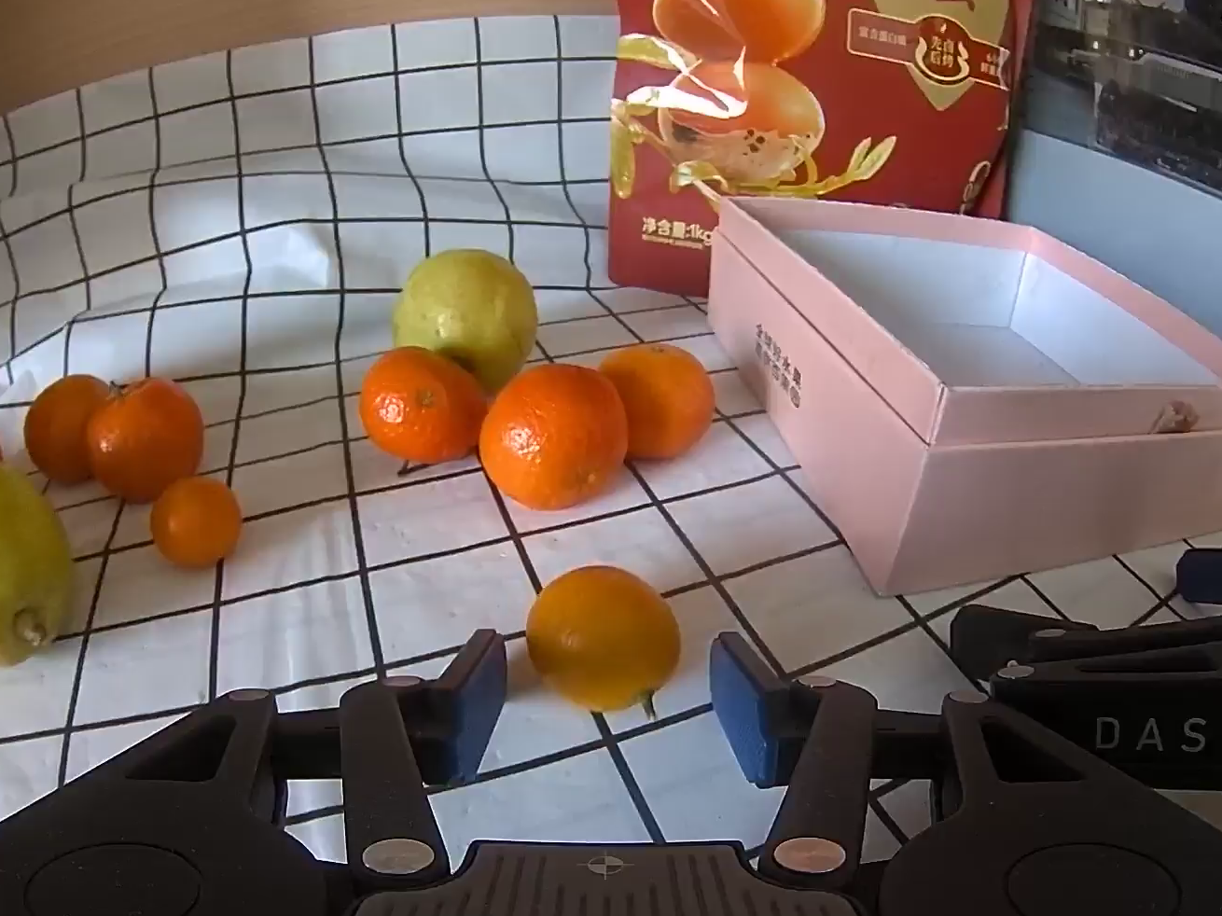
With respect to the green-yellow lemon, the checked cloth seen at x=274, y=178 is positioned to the left in the frame.
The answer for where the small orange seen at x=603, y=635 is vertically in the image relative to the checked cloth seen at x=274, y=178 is down.
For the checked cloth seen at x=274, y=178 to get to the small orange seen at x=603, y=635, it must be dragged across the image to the right.
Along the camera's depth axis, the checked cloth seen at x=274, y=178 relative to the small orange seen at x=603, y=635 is farther.
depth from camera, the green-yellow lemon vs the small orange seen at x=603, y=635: farther
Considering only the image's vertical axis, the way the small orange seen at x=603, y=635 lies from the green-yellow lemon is down.
